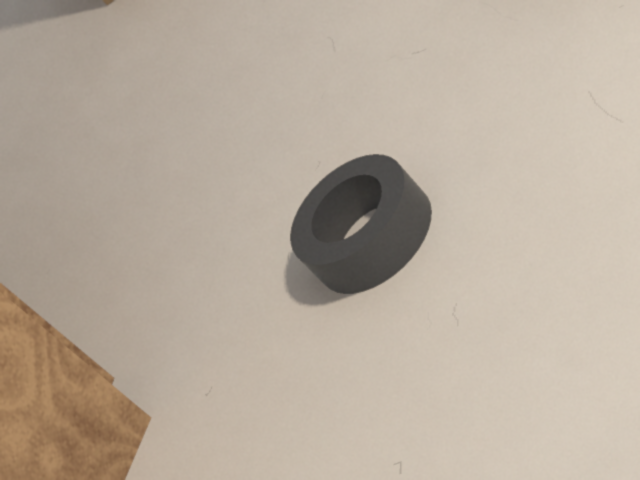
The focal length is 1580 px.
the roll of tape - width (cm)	5.1
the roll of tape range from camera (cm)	57.1
